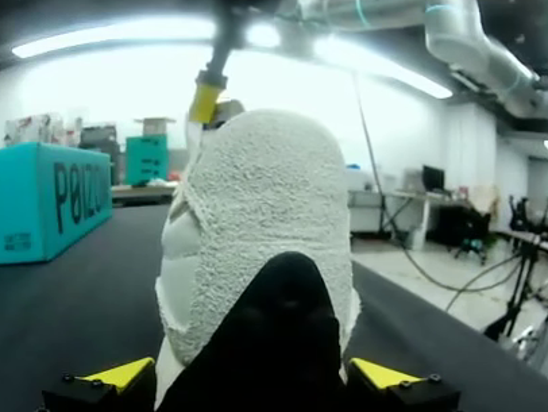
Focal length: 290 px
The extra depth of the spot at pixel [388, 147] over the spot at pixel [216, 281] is 3.76 m.
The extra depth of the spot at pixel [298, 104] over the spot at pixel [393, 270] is 0.74 m.
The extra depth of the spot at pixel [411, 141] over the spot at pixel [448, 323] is 3.79 m.
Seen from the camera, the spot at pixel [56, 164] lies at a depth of 0.32 m.
